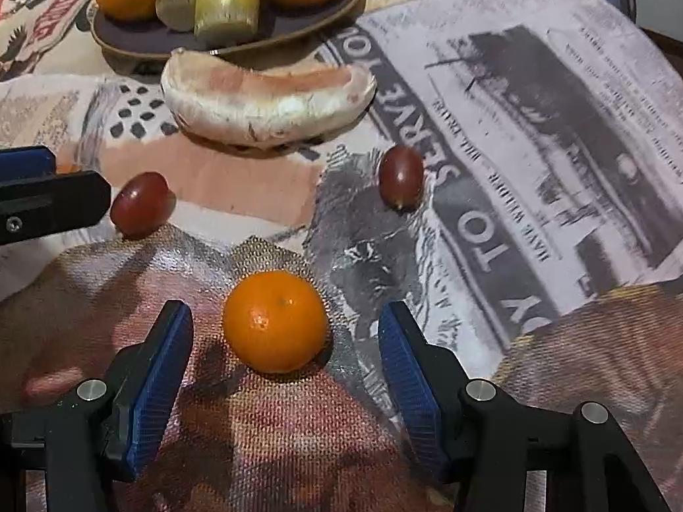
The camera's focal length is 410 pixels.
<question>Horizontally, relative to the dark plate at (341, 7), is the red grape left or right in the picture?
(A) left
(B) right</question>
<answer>(A) left</answer>
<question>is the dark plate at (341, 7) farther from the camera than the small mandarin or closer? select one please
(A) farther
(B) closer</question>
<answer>(A) farther</answer>
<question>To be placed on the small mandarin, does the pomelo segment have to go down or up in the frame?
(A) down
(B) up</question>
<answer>(A) down</answer>
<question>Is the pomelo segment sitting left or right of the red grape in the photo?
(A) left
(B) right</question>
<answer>(B) right</answer>
